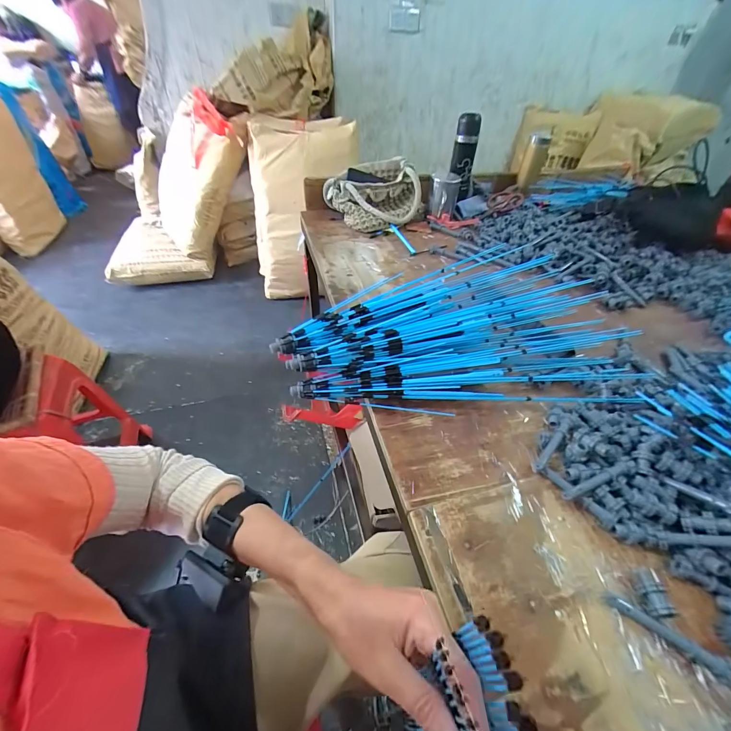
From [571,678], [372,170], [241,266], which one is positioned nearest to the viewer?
[571,678]

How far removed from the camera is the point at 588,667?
29.6 cm

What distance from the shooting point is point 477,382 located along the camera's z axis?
50.8 centimetres

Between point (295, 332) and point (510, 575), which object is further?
point (295, 332)

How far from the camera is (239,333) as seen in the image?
1.916m

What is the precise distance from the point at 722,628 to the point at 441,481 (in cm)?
28.0

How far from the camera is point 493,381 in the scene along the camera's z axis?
1.653ft

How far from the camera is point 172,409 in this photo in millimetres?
1535

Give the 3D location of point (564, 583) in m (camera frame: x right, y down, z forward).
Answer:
(0.199, 0.218, 0.341)

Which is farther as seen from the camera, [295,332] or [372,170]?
[372,170]

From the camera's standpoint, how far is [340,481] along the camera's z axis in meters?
1.245

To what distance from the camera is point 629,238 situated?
874 millimetres

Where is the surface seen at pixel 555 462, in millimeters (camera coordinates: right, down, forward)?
(248, 127, 445)

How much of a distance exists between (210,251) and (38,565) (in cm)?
259.9

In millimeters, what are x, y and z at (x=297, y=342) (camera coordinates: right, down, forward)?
(-97, -33, 486)

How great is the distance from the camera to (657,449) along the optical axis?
418 mm

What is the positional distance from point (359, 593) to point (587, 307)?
73.9 centimetres

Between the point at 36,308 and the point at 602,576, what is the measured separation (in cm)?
200.3

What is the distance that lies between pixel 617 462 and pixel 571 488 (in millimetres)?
72

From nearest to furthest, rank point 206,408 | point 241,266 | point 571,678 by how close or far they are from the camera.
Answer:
point 571,678
point 206,408
point 241,266

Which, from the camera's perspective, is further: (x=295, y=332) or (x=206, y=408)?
(x=206, y=408)

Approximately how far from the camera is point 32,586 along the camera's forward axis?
0.190 metres

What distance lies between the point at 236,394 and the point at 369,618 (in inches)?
57.94
